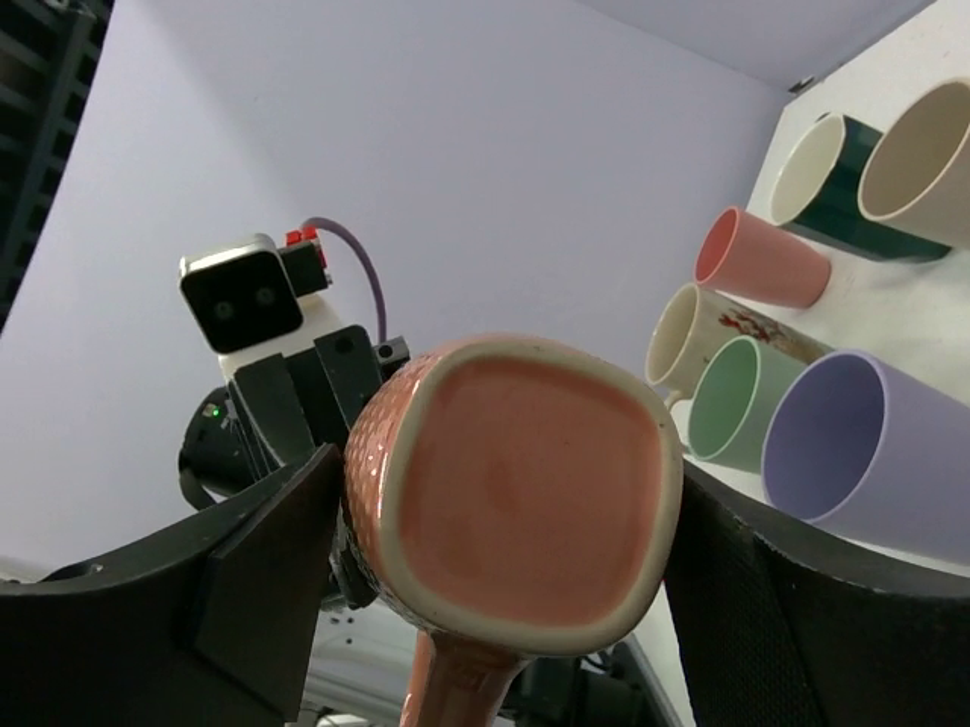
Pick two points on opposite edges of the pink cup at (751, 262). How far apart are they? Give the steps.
True span ≈ 11.9 cm
Edges: (705, 239), (818, 296)
Apparent span = √((818 − 705)² + (296 − 239)²) = 127 px
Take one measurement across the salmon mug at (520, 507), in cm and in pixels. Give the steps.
True span ≈ 5.1 cm
Edges: (476, 338), (559, 655)
Apparent span = √((559 − 476)² + (655 − 338)²) = 328 px
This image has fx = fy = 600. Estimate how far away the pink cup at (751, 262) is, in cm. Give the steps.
Distance = focal length × true span / apparent span = 600 × 11.9 / 127 = 56.2 cm
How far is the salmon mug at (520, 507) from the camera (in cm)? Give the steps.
Distance = focal length × true span / apparent span = 600 × 5.1 / 328 = 9.3 cm
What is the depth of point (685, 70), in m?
0.834
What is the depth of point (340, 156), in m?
0.821
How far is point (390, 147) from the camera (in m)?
0.823
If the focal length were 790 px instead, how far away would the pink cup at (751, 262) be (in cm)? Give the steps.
Distance = focal length × true span / apparent span = 790 × 11.9 / 127 = 74.0 cm
